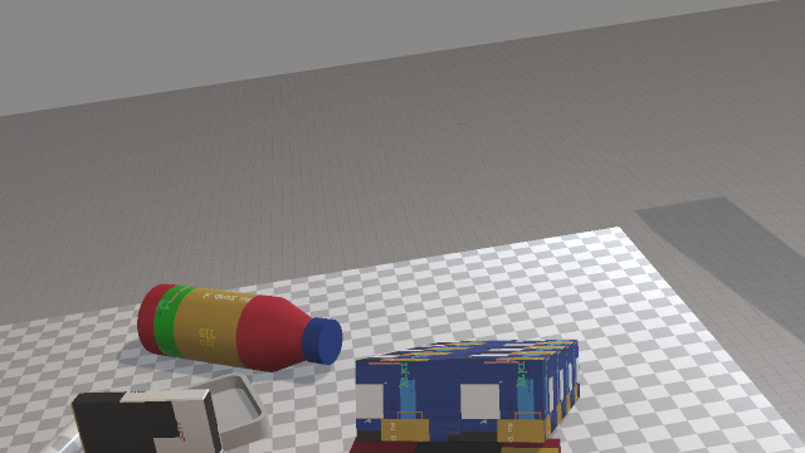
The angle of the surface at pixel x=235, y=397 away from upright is 90 deg.
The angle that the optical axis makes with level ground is 21 deg.
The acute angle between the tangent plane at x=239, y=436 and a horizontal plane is 90 deg.
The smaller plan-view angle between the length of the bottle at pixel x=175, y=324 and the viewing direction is 60 deg.
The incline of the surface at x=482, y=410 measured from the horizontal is 64 deg.
